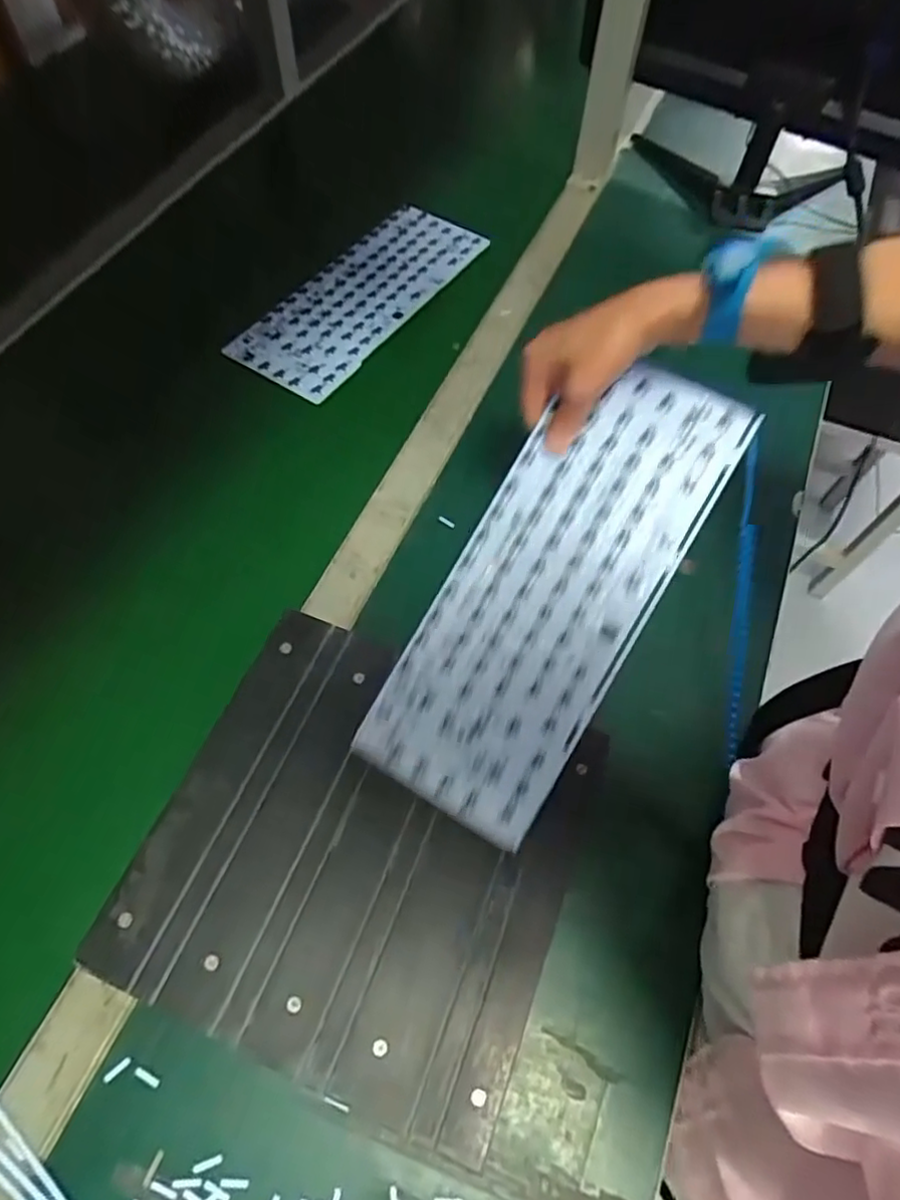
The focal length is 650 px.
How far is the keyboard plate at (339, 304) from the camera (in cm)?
68.5
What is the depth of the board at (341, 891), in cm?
40.6
